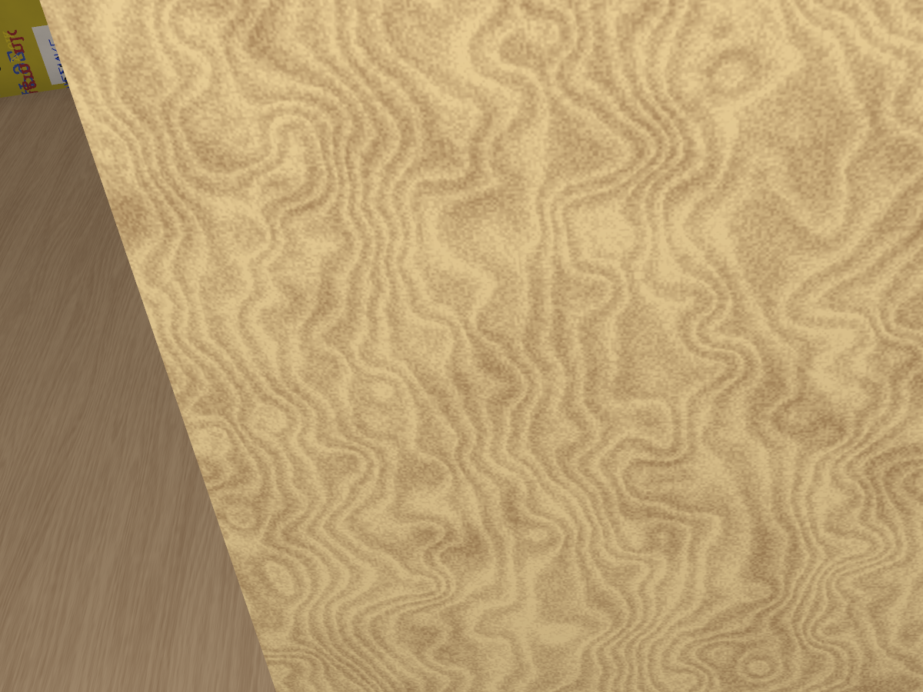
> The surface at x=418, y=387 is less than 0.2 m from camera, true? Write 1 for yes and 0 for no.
1
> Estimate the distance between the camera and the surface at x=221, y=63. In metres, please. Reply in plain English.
The surface at x=221, y=63 appears at a camera distance of 0.137 m.
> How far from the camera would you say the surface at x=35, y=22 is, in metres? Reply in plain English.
In this image, the depth of the surface at x=35, y=22 is roughly 1.250 m.
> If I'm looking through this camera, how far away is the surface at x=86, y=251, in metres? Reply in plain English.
The surface at x=86, y=251 appears at a camera distance of 0.950 m.
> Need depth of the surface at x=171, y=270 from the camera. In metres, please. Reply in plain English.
The surface at x=171, y=270 appears at a camera distance of 0.156 m.
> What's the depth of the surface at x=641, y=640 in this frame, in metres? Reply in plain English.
From the lens, the surface at x=641, y=640 is about 0.192 m away.
